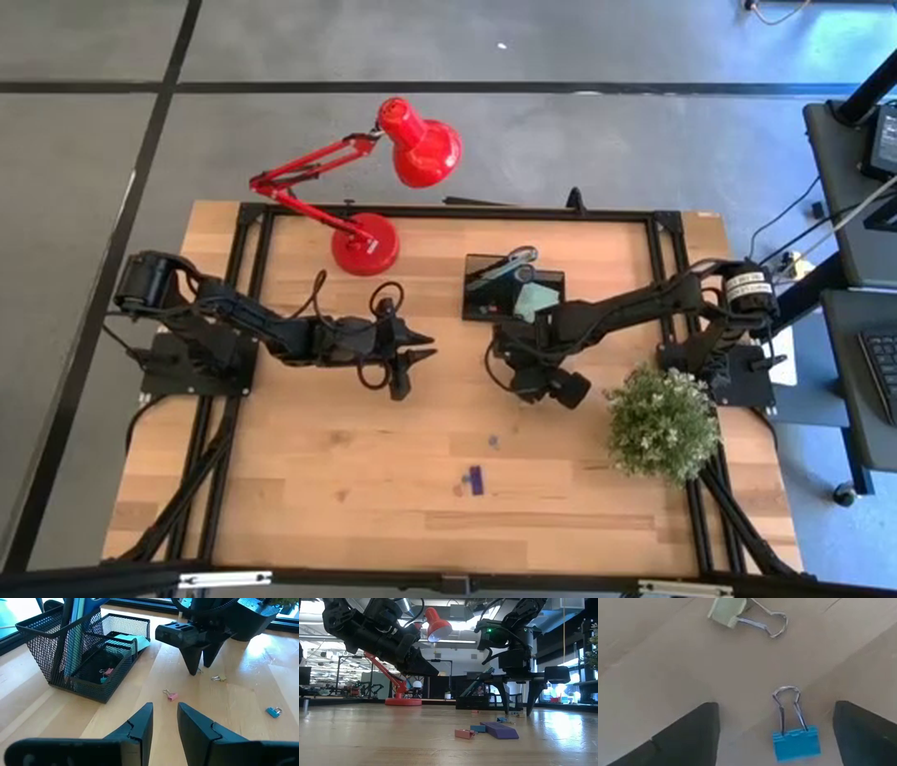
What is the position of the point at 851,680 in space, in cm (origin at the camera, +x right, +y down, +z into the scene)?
(3.2, 0.0, 9.5)

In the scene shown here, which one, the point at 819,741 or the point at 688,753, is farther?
the point at 819,741

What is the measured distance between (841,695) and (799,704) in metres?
0.013

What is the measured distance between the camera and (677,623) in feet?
0.292

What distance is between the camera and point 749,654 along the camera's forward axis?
0.092 meters

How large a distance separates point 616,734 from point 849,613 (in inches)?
3.14

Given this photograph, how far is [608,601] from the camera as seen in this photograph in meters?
0.087

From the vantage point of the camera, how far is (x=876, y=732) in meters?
0.081

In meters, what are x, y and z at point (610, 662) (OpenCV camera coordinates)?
(-0.041, -0.006, 0.091)

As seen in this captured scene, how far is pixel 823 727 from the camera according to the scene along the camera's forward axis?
0.324ft

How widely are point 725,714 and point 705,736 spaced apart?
1.2 cm

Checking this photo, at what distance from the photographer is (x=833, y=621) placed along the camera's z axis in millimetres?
90

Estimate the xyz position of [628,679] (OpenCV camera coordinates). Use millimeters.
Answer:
(-36, -1, 93)

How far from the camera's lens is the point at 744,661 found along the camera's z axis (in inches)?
3.64

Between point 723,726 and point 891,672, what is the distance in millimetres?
54

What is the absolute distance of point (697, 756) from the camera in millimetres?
82

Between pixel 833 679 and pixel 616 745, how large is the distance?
71 mm

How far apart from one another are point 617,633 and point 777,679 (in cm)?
4.9

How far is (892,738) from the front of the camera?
3.03 inches

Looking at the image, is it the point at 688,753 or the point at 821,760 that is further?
the point at 821,760
